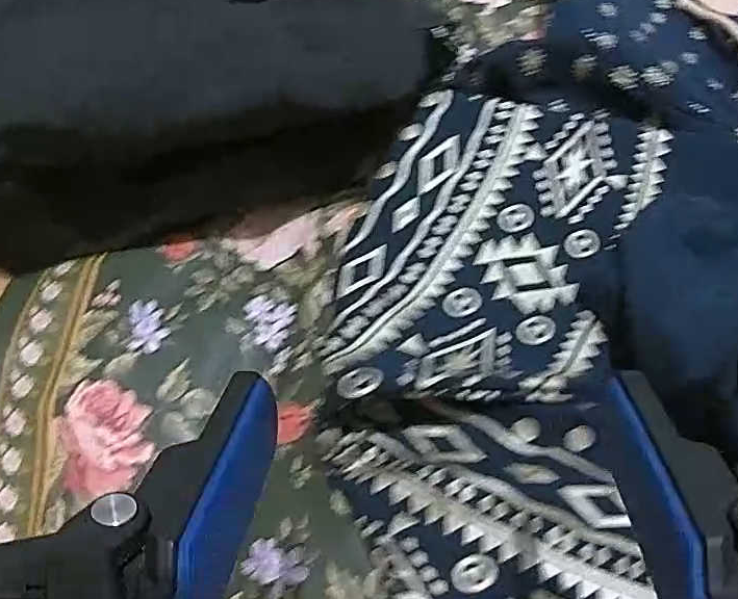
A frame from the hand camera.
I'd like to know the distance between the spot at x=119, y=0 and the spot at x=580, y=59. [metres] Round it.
approximately 0.25 metres
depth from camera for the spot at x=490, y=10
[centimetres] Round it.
approximately 35 centimetres
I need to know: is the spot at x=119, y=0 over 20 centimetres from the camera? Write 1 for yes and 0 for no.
1
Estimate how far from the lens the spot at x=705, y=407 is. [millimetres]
approximately 183 millimetres
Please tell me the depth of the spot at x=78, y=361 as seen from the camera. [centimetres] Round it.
approximately 28 centimetres
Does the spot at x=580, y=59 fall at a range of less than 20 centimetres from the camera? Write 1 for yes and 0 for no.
0
